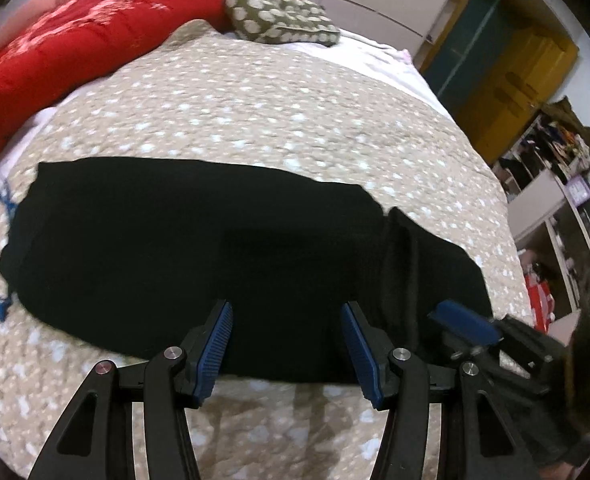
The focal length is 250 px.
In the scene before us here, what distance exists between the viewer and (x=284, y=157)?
0.776 feet

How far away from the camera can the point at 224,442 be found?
0.340 ft

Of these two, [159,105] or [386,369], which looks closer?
[386,369]

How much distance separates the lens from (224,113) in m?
0.26

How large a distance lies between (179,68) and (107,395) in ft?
1.43

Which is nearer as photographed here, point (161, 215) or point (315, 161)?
point (161, 215)

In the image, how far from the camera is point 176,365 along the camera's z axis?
2.58 inches

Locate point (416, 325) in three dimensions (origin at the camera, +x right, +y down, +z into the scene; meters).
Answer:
(0.086, 0.059, 0.151)

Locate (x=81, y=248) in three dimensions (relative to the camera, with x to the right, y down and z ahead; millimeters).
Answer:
(-134, 4, 113)

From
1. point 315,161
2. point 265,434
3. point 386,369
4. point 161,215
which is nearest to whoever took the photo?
point 386,369

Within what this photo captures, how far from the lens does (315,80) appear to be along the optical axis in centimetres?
36.1

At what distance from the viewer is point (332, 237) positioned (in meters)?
0.17

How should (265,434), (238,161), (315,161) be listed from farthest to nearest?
(315,161), (238,161), (265,434)

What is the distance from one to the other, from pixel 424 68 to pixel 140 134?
2915 millimetres

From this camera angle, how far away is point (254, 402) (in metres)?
0.12

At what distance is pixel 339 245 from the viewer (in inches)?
6.64

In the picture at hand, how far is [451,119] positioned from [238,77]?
0.65 metres

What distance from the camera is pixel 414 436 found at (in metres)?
0.04

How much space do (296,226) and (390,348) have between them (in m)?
0.10

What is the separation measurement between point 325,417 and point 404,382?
9.7cm

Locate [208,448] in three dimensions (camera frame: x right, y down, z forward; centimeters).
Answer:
(-4.9, 12.1, 9.8)

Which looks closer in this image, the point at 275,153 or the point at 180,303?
the point at 180,303

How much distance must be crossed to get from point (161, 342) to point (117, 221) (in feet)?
0.27
